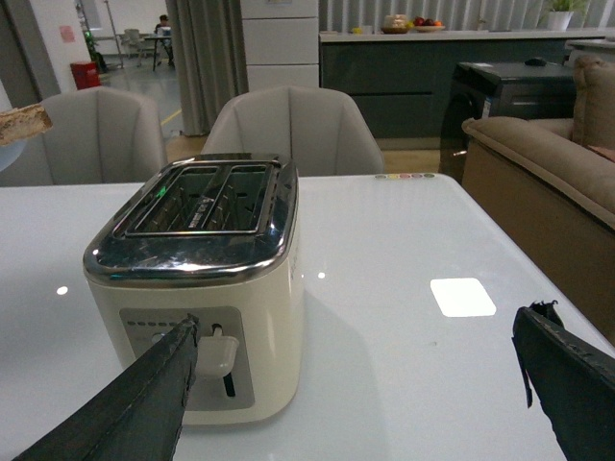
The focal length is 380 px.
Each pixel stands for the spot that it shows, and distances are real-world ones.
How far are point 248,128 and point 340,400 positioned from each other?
2.634ft

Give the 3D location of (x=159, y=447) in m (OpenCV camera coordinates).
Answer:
(-0.032, 0.045, 0.081)

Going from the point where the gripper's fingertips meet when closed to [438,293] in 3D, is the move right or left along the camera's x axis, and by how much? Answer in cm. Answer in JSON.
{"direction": "right", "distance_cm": 16.9}

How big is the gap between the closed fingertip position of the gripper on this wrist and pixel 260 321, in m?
0.179

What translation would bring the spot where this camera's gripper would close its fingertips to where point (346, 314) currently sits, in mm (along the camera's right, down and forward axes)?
(40, 79, 388)

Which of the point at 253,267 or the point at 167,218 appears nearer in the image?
the point at 253,267

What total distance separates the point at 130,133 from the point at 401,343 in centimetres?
89.2

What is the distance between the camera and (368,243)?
63.4cm

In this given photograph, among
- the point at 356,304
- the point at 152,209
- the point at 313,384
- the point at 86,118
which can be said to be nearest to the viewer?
the point at 152,209

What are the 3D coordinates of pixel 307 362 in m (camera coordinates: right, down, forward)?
(-0.002, 0.141, 0.422)

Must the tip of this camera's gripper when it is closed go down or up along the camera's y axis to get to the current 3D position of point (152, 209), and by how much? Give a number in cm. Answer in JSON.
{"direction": "up", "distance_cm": 4.4}

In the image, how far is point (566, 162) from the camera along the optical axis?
1159 mm

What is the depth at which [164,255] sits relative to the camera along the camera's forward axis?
0.847 feet

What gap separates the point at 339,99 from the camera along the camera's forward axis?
1022 mm

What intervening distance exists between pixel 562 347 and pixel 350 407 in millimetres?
325

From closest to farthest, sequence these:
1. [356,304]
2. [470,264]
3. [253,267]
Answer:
[253,267] → [356,304] → [470,264]

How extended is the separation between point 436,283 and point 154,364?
0.506m

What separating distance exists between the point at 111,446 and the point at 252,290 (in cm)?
18.9

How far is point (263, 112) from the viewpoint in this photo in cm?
102.4

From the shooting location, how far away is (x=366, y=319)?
47.9 centimetres

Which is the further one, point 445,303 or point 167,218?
point 445,303

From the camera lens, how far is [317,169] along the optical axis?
1053 millimetres

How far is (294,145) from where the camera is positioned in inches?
41.45

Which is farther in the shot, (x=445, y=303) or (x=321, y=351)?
(x=445, y=303)

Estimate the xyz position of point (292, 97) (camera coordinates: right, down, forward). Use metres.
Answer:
(-0.045, -0.374, 1.037)

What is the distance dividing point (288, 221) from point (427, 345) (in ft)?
0.806

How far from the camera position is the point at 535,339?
0.299 ft
